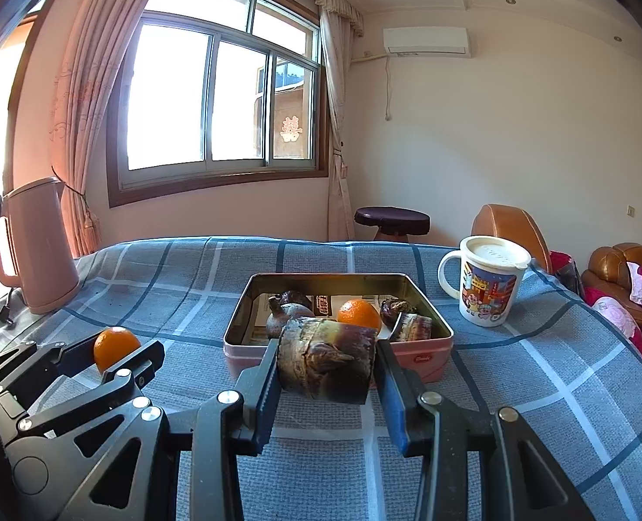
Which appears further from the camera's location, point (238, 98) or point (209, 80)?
point (238, 98)

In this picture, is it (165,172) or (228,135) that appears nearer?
(165,172)

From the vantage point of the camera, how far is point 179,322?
299mm

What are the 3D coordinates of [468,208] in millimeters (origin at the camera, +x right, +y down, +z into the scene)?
(1312, -486, 2096)

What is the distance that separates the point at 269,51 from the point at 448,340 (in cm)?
215.0

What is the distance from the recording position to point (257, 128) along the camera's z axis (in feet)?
5.637

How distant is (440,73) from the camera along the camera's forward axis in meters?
1.822

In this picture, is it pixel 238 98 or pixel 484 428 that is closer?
pixel 484 428

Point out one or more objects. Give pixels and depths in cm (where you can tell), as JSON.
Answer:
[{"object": "small round stool", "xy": [392, 219], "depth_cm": 190.8}, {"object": "wide sliding window", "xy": [220, 108]}, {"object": "blue checked cloth", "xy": [520, 391], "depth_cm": 18.2}, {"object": "air conditioner", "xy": [427, 42]}, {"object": "cartoon-printed mug", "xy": [483, 287], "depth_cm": 27.8}]

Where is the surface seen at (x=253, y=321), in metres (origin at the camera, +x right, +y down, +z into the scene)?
(-0.081, 0.072, 0.308)

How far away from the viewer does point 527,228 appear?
984 millimetres

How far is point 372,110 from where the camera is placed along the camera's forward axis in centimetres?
226.5

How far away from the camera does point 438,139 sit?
2.058 meters

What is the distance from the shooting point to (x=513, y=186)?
1.816m

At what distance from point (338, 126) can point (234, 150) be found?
3.446 ft

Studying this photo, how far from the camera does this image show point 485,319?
11.58 inches

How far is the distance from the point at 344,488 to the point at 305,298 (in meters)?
0.224

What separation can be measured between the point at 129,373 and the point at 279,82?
2.229 m
